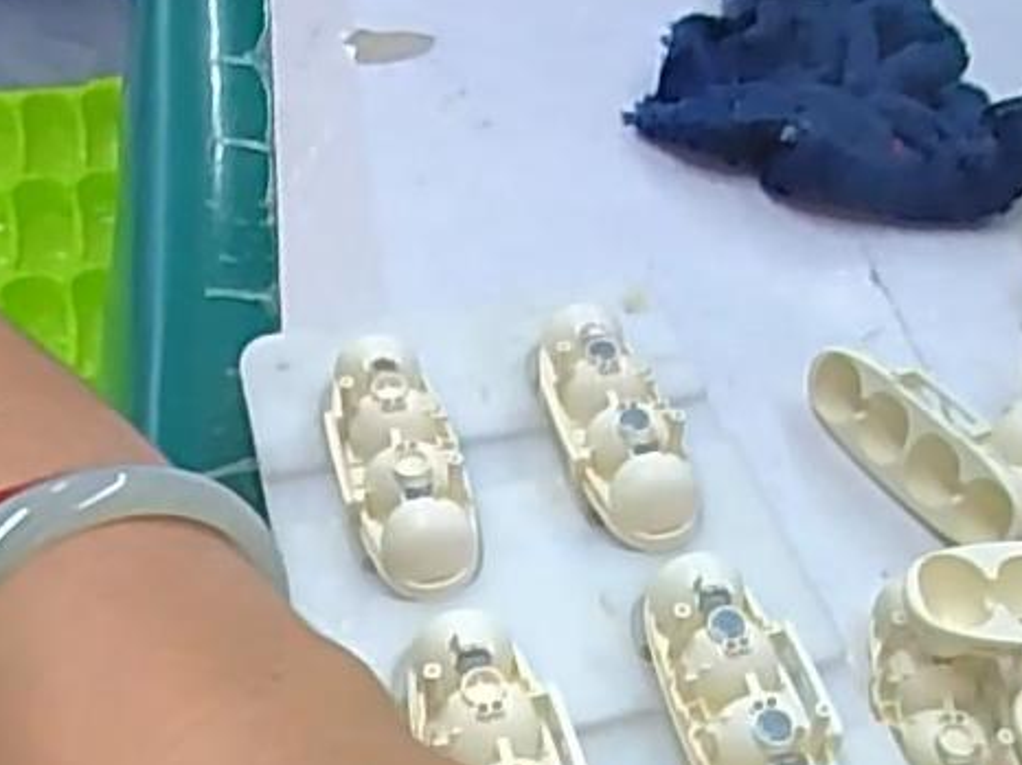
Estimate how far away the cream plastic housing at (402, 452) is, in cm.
27.5
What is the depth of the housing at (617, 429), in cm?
28.7
